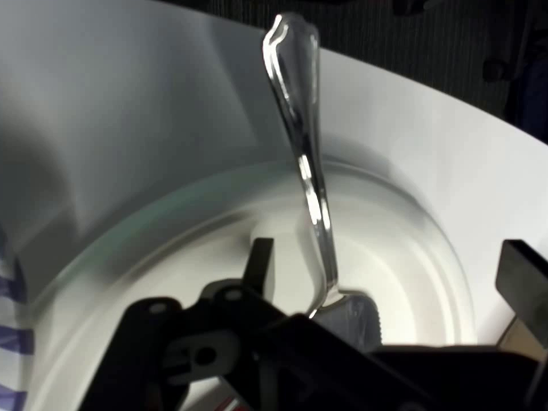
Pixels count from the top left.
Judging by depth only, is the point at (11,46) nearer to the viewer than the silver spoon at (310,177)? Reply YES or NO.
YES
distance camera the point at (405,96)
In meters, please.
Close to 0.195 m.
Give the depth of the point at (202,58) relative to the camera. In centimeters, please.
15.6 cm, roughly.
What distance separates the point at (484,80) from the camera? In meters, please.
Roughly 1.116 m from the viewpoint.
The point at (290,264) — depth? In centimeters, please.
17.5 cm or so.
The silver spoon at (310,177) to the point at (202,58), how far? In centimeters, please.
Roughly 6.2 cm in a straight line.
